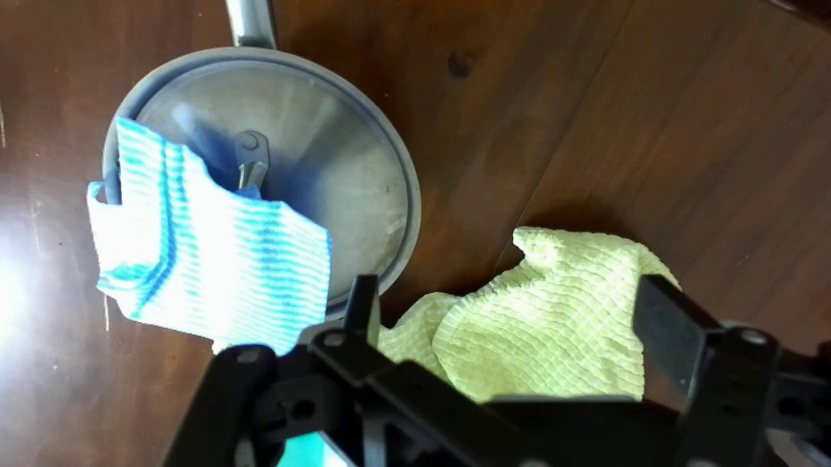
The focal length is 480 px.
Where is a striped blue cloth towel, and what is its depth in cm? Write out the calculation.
Pixel: (215, 257)
Endpoints: (87, 199), (324, 311)
Size in pixels = sqrt((324 - 87)^2 + (311 - 199)^2) = 262 px
Physical size ≈ 15.6 cm
Depth = focal length * physical size / size in pixels = 480 * 15.6 / 262 = 28.6 cm
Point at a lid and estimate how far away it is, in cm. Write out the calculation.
Pixel: (341, 176)
Endpoints: (205, 65), (407, 258)
Size in pixels = sqrt((407 - 205)^2 + (258 - 65)^2) = 279 px
Physical size ≈ 16.7 cm
Depth = focal length * physical size / size in pixels = 480 * 16.7 / 279 = 28.7 cm
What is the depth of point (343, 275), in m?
0.33
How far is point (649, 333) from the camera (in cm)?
15.1
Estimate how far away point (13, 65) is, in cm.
33.7
